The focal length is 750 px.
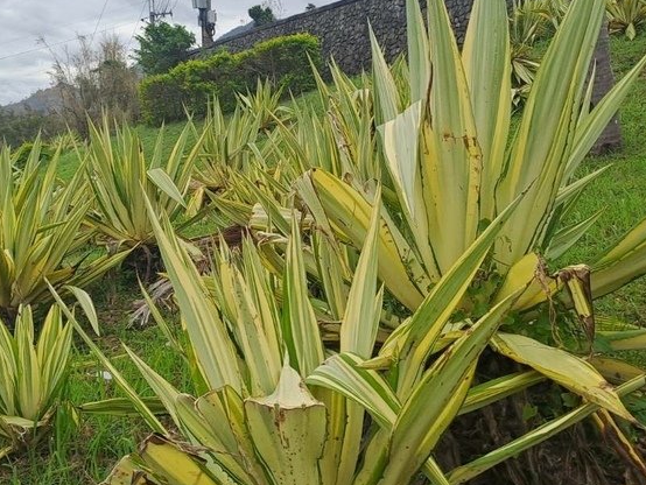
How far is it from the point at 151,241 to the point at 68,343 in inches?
63.5

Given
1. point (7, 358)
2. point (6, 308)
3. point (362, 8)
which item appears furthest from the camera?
point (362, 8)

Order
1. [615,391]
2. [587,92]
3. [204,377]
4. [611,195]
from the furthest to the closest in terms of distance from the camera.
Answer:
[611,195] > [587,92] > [204,377] > [615,391]

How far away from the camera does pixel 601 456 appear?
187 cm

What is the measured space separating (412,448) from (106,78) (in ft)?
61.8

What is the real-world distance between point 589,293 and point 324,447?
55cm

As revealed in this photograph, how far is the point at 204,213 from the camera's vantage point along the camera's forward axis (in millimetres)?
4140

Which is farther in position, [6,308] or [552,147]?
[6,308]

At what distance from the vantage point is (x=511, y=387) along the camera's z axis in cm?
149

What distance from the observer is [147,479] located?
1.31 m

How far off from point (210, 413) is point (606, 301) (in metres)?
2.07

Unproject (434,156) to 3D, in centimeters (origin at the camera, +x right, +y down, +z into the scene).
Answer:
(24, -19, 163)

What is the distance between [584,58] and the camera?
1717 millimetres

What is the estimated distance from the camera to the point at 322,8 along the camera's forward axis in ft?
51.9

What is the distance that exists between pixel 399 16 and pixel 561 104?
1312 centimetres

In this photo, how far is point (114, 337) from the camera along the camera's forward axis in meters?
3.50

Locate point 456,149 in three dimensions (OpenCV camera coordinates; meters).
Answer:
(0.29, -0.20, 1.62)

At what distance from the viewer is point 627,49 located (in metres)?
8.39

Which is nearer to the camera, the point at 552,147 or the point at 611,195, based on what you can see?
the point at 552,147

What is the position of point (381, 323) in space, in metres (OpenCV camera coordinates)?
(0.15, 0.20, 1.91)

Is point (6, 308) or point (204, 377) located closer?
point (204, 377)

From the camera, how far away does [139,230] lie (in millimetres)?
3892

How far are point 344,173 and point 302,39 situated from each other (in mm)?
12366
